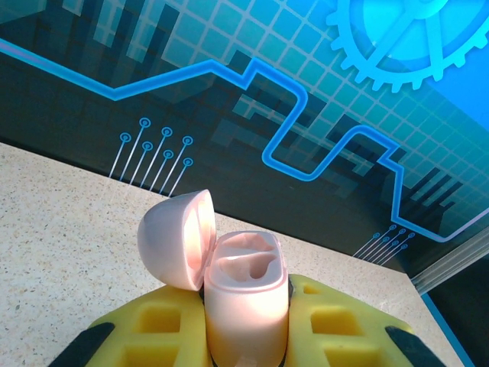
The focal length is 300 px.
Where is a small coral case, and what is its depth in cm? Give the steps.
Location: (240, 267)
Edges: (171, 198), (284, 352)
Span in pixels = √((284 - 171)² + (352 - 198)²) = 191 px
Actual span ≈ 4.7 cm
Depth = focal length · actual span / span in pixels = 300 · 4.7 / 191 = 7.4 cm
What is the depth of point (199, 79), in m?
0.44
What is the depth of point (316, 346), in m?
0.06
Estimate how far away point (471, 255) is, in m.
0.78
